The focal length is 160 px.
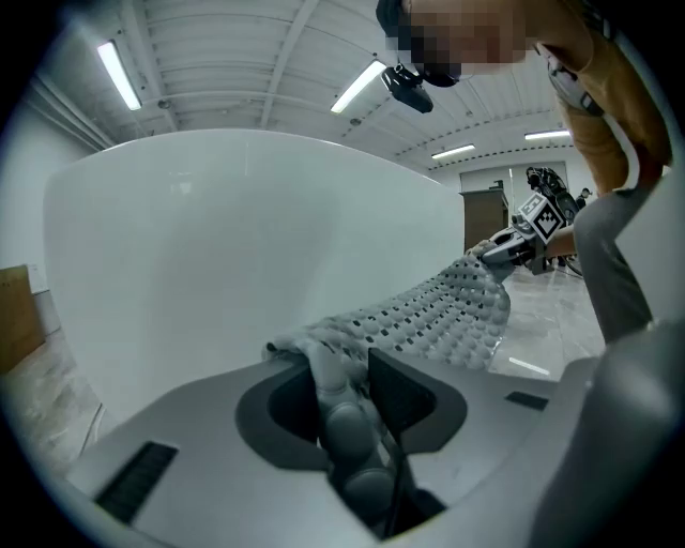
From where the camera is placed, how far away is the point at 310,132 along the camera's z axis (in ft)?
7.978

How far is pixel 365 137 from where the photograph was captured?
281.7 cm

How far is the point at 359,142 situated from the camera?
3.015 m

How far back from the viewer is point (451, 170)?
4.017 metres

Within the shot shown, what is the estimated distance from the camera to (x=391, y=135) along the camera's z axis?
9.092 ft

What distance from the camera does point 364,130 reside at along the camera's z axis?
255.6 cm

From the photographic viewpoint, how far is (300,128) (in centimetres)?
227.4

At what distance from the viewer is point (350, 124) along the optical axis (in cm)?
235.9
